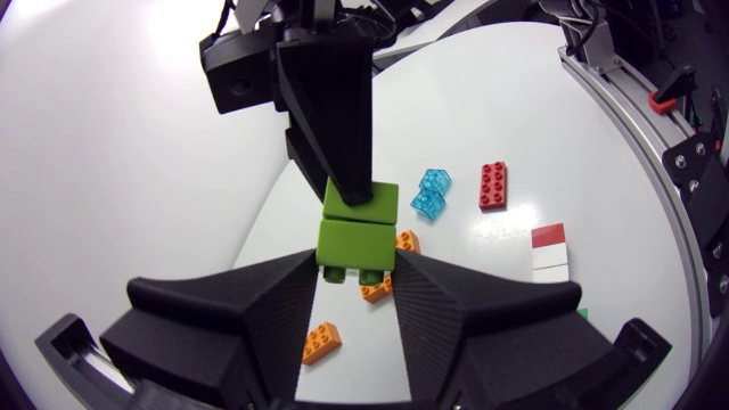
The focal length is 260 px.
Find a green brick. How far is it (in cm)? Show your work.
Pixel: (355, 245)
Endpoints: (318, 242), (394, 249)
Size in the image = √((394 − 318)² + (249 − 242)²) = 76 px
True size ≈ 3.1 cm
Depth = focal length × true size / size in the image = 260 × 3.1 / 76 = 10.6 cm
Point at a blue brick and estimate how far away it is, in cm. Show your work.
Pixel: (428, 203)
Endpoints: (418, 194), (440, 211)
Size in the image = √((440 − 418)² + (211 − 194)²) = 28 px
True size ≈ 3.6 cm
Depth = focal length × true size / size in the image = 260 × 3.6 / 28 = 33.4 cm
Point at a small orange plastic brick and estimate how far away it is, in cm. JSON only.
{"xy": [322, 337], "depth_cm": 27.5}
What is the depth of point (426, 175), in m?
0.35
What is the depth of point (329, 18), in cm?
11.2
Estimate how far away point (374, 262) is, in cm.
10.1
